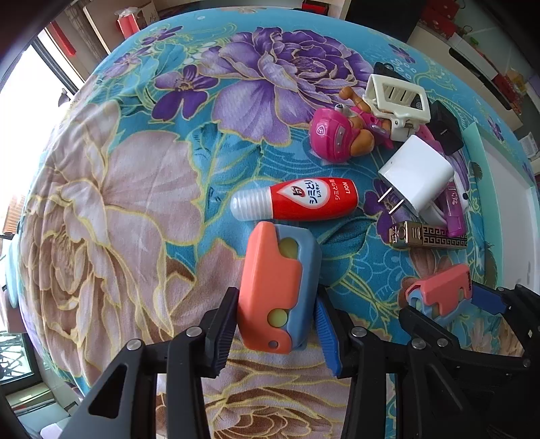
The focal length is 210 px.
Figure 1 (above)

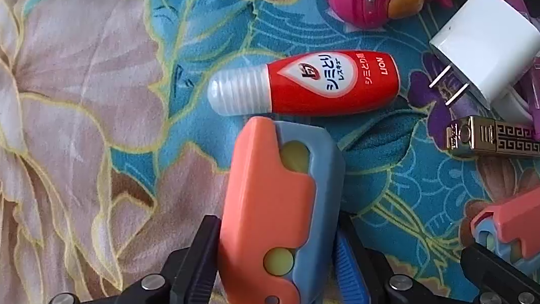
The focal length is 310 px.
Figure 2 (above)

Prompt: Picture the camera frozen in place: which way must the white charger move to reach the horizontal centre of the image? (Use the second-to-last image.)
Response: left

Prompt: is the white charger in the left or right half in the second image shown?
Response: right

